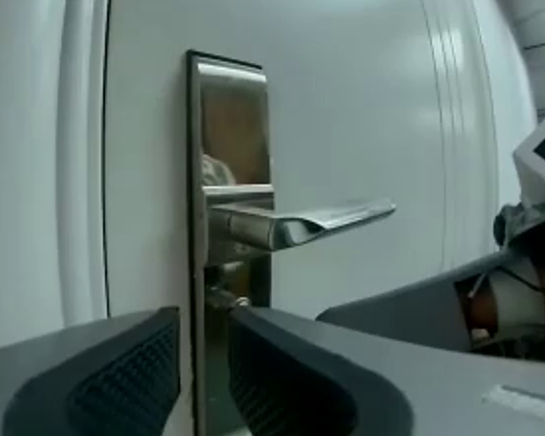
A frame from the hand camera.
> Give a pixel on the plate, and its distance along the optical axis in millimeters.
(226,240), 213 mm
